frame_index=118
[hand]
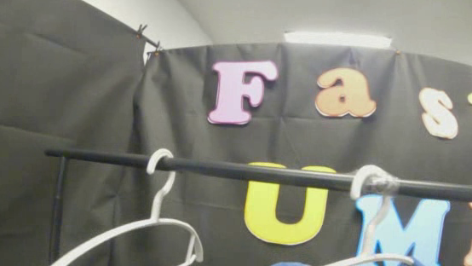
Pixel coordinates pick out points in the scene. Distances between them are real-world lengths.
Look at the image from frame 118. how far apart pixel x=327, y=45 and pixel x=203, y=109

approx. 26.4 in

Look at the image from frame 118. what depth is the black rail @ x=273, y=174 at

approx. 10.9 in

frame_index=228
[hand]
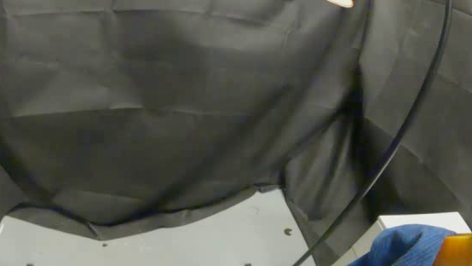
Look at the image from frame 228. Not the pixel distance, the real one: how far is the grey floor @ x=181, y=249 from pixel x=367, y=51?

approx. 50.3 in

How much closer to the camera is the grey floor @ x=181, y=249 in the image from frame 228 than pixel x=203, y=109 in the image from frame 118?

6.9 in

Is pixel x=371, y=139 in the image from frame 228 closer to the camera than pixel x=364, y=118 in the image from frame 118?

no

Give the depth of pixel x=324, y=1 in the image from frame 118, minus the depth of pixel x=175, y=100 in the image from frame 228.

50.9 in

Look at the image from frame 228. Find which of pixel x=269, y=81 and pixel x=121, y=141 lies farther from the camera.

pixel x=269, y=81

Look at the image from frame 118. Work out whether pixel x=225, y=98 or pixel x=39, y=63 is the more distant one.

pixel x=225, y=98

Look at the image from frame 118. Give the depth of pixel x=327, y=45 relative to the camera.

approx. 45.4 in

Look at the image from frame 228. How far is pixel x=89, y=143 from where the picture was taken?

approx. 33.4 in

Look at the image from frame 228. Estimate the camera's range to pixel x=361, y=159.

approx. 49.4 in

